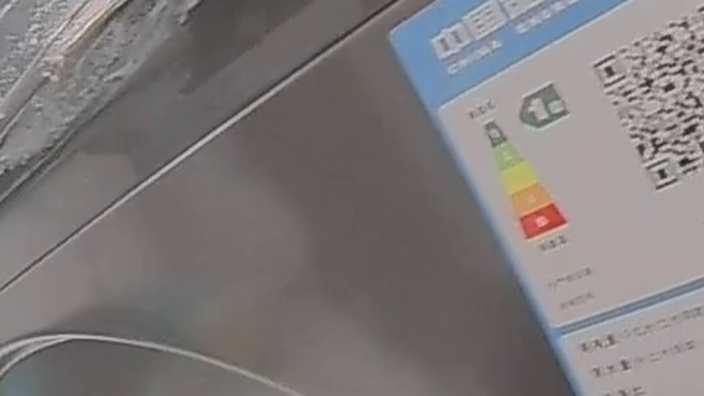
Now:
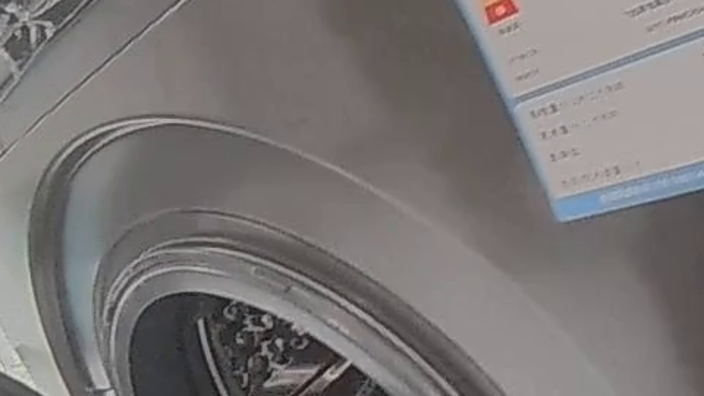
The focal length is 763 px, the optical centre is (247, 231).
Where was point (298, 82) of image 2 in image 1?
[270, 303]
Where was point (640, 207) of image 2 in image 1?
out of view
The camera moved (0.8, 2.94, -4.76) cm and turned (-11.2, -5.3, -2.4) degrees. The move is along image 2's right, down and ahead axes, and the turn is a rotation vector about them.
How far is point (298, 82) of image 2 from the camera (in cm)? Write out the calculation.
In image 1: (270, 303)
Lens distortion: small
Corrected for the turn = (270, 303) rotated by (11.2, 5.3, 2.4) degrees = (341, 156)
Shift in y = 156 - 82 = 74 px
Pixels from centre = 156 - 231 = -75 px
Depth = (focal length * move down - pixels from centre * move ahead) / shift = (763 * 2.94 - (-75) * (-4.76)) / 74 = (2243.22 - 357) / 74 = 1886.22 / 74 = 25.5 cm
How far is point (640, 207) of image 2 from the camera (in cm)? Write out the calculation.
In image 1: out of view, so can't triangulate
Depth ≈ 18.6 cm
